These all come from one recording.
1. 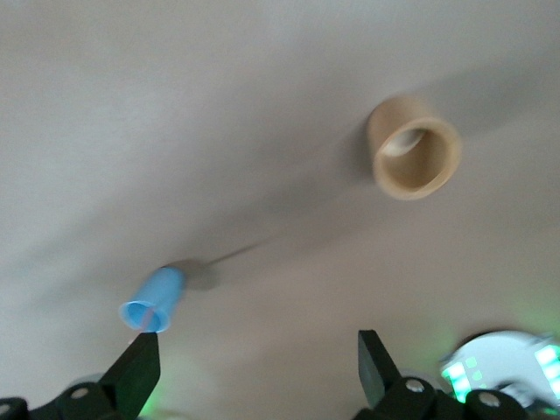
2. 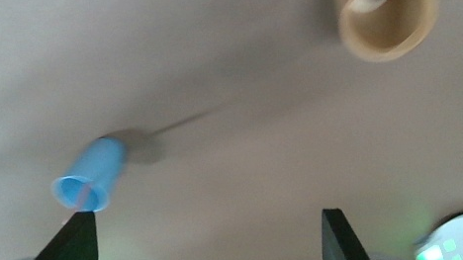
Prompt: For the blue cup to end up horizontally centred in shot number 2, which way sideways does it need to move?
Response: right

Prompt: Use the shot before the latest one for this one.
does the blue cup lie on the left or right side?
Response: left

